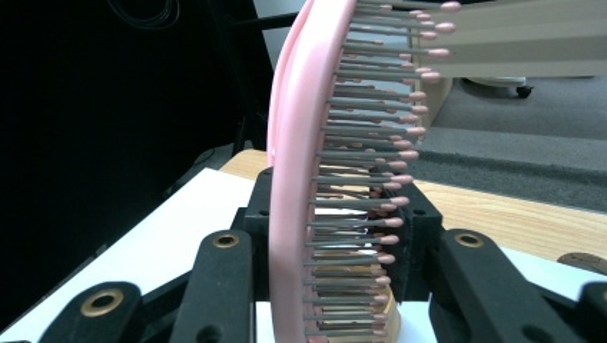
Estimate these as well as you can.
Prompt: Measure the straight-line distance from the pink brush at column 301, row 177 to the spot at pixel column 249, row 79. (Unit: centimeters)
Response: approx. 151.0 centimeters

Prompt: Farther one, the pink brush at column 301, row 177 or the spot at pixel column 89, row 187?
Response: the spot at pixel column 89, row 187

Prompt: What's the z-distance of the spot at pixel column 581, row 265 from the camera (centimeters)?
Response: approx. 29.2 centimeters

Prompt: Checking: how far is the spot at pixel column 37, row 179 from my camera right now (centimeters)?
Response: approx. 100.5 centimeters

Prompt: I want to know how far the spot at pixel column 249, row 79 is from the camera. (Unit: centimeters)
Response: approx. 149.0 centimeters

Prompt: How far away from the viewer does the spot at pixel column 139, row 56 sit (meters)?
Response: approx. 1.236 meters

